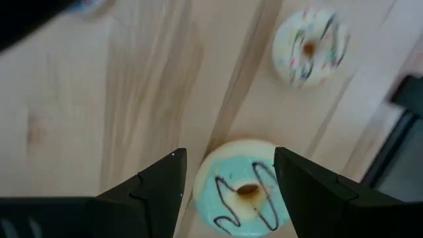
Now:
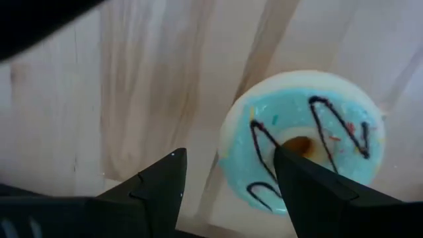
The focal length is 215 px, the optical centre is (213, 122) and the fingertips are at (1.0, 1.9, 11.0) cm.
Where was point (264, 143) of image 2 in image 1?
[224, 190]
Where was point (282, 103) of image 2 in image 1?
[235, 165]
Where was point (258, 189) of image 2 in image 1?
[221, 221]
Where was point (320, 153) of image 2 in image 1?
[262, 194]
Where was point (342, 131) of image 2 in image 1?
[273, 182]
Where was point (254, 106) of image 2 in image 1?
[217, 166]
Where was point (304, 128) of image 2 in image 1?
[250, 180]
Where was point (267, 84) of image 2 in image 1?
[225, 149]
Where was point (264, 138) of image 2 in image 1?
[224, 187]
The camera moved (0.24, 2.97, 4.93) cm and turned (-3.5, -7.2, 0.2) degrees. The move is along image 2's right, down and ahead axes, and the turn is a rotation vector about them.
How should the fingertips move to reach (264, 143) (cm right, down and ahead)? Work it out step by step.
Match in image 1: (224, 190)
Lens distortion: small
Corrected for the turn = (224, 190) rotated by (3.5, 7.2, -0.2) degrees = (251, 177)
Disparity in y = 177 - 143 = 34 px
Pixels from centre = 177 - 122 = 55 px
Depth = (focal length * move down - pixels from centre * move ahead) / disparity = (215 * 2.97 - 55 * 4.93) / 34 = (638.55 - 271.15) / 34 = 367.4 / 34 = 10.8 cm
Right of the camera = (x - centre x) * depth / focal length = (264 - 213) * 10.8 / 215 = 2.6 cm
Down from the camera = (y - centre y) * depth / focal length = (143 - 122) * 10.8 / 215 = 1.1 cm
From the fingertips = (right, down, depth) - fingertips = (2.6, 1.1, 10.8) - (1.0, 1.9, 11.0) = (1.6, -0.8, -0.2) cm
Between the fingers? yes
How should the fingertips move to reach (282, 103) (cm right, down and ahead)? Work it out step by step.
Match in image 1: (235, 165)
Lens distortion: small
Corrected for the turn = (235, 165) rotated by (3.5, 7.2, -0.2) degrees = (263, 152)
Disparity in y = 152 - 103 = 49 px
Pixels from centre = 152 - 122 = 30 px
Depth = (focal length * move down - pixels from centre * move ahead) / disparity = (215 * 2.97 - 30 * 4.93) / 49 = (638.55 - 147.9) / 49 = 490.65 / 49 = 10.0 cm
Right of the camera = (x - centre x) * depth / focal length = (282 - 213) * 10.0 / 215 = 3.2 cm
Down from the camera = (y - centre y) * depth / focal length = (103 - 122) * 10.0 / 215 = -0.9 cm
From the fingertips = (right, down, depth) - fingertips = (3.2, -0.9, 10.0) - (1.0, 1.9, 11.0) = (2.2, -2.8, -1.0) cm
Between the fingers? no
